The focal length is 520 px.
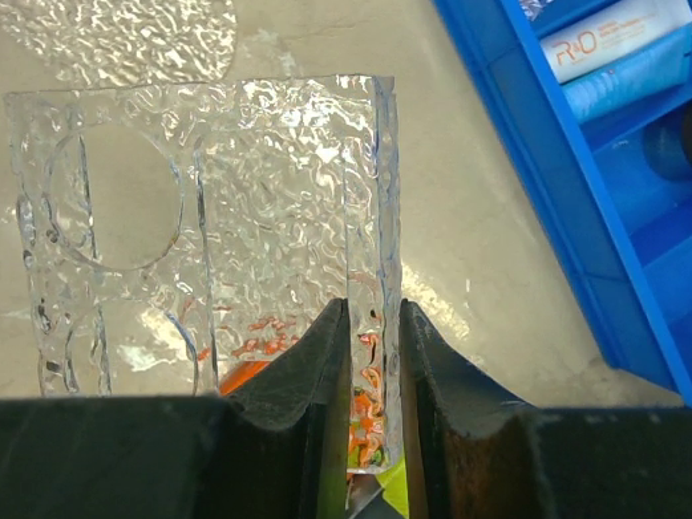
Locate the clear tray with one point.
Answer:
(264, 186)

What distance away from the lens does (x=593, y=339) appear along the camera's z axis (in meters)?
0.390

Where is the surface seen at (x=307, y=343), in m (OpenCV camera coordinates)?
(-0.008, 0.017, 0.108)

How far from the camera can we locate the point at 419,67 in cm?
35.5

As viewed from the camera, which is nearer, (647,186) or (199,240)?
(199,240)

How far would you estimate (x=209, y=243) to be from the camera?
0.143 meters

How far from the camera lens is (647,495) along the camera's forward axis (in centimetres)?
2.9

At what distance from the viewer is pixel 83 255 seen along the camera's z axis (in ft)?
0.471

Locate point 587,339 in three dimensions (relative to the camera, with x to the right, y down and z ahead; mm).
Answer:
(185, 61, 389)

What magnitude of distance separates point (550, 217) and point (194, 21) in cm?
27.0

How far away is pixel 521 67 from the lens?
29.9 cm

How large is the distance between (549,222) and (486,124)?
84 millimetres

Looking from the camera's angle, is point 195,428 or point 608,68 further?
point 608,68

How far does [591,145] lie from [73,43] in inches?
13.08

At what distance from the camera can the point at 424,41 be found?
0.354 metres

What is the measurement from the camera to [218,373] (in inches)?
5.83

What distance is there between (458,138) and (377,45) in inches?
3.32

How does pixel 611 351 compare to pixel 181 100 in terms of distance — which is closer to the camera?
pixel 181 100
